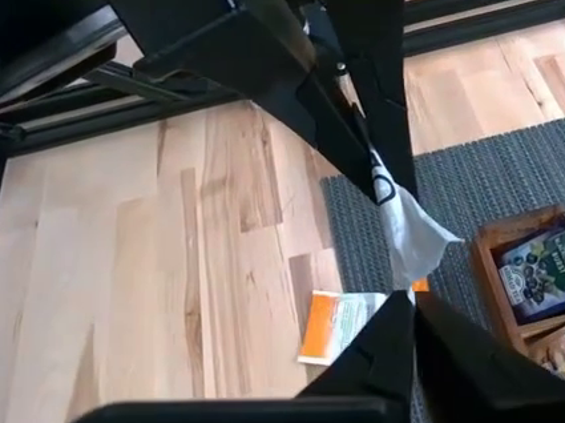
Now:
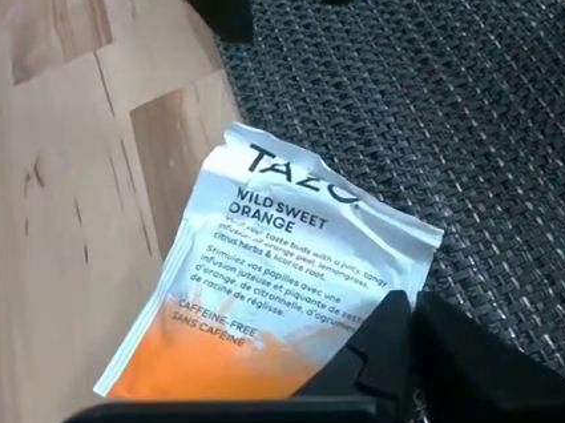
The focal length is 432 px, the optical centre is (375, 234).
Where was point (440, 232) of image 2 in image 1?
hidden
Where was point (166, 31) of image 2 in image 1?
[305, 223]
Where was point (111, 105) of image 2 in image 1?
[281, 254]
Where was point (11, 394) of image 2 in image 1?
[244, 358]
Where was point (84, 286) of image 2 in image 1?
[270, 326]
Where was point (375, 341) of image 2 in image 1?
on the gripper
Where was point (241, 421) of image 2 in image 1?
on the gripper
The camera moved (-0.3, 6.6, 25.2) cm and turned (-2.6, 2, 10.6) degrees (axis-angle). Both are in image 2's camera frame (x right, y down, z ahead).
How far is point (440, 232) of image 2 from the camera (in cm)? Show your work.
In image 1: hidden, so can't triangulate
Depth ≈ 11.9 cm
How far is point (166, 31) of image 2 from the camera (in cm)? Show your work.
In image 1: (305, 223)
Lens distortion: small
Without the rotation = (305, 223) rotated by (2.6, -2, -10.6) degrees = (287, 218)
Shift in y = 218 - 31 = 187 px
Pixels from centre = 218 - 234 = -16 px
Depth = (focal length × move down - pixels from centre × move ahead) / shift = (432 × 6.6 - (-16) × 25.2) / 187 = (2851.2 - (-403.2)) / 187 = 3254.4 / 187 = 17.4 cm
